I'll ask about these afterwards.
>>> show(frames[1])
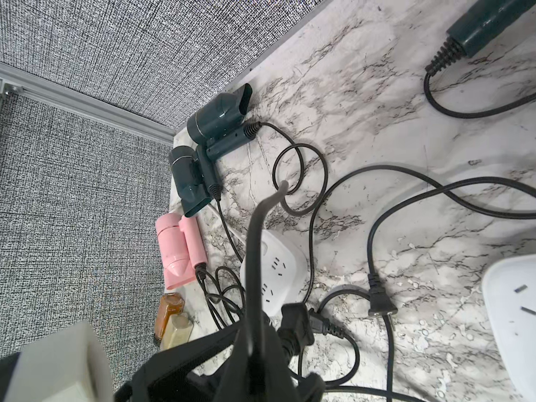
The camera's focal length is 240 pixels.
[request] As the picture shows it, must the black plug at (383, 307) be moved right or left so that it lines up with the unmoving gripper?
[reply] left
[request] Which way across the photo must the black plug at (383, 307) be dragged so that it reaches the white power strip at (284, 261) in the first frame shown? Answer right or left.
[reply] left
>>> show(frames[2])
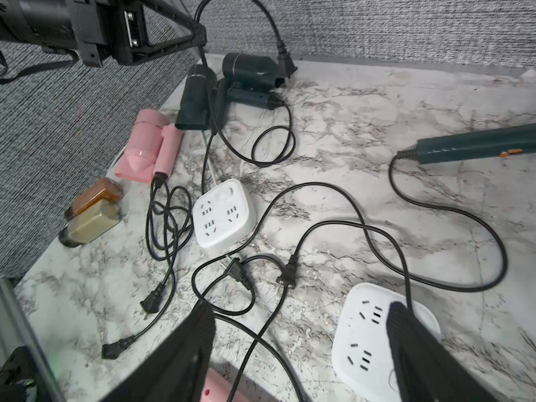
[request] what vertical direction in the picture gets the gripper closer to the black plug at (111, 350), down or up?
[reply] down
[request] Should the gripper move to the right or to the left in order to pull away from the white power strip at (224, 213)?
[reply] right
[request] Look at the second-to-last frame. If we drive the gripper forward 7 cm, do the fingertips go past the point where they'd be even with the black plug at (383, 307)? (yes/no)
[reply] no
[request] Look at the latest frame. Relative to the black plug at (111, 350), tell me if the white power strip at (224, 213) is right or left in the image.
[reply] right
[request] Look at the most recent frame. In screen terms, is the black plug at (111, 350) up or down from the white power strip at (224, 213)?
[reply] down
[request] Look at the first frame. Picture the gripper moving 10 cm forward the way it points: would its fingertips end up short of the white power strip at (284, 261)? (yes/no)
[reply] yes
